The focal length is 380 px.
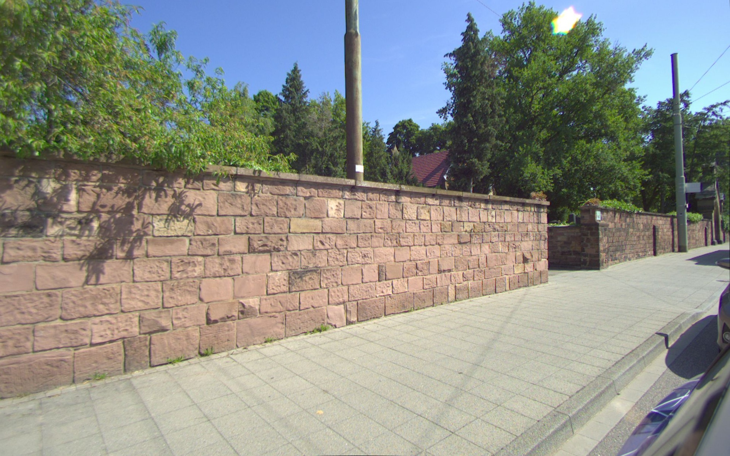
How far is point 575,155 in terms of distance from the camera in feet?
103

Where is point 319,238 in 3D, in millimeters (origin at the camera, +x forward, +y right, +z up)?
(4888, -530, -186)

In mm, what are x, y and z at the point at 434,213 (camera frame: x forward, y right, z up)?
(6439, 1257, 166)

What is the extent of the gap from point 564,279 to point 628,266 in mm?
5024

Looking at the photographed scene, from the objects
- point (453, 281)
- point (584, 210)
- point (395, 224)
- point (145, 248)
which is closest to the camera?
point (145, 248)

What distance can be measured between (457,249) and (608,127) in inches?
1126

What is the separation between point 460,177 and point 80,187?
55.1 ft

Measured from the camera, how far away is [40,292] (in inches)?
121

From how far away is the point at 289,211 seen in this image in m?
4.64

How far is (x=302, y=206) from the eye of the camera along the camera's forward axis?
4.76m

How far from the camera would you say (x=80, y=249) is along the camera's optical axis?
3275 mm

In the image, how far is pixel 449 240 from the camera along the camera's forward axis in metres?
6.71

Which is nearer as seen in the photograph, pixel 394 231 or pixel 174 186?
pixel 174 186

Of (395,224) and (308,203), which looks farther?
(395,224)

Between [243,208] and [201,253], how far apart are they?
0.65 meters

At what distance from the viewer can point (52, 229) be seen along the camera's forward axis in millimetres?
3150

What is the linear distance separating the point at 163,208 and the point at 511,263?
6.87 meters

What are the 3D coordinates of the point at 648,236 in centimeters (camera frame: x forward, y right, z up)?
(1656, 1263, -56)

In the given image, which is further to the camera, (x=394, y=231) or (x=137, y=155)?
(x=394, y=231)

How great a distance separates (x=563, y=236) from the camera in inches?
540

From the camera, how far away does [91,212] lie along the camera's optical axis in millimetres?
3328

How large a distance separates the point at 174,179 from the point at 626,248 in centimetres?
1641

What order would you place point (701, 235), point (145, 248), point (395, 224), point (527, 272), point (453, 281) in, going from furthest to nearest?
point (701, 235) → point (527, 272) → point (453, 281) → point (395, 224) → point (145, 248)
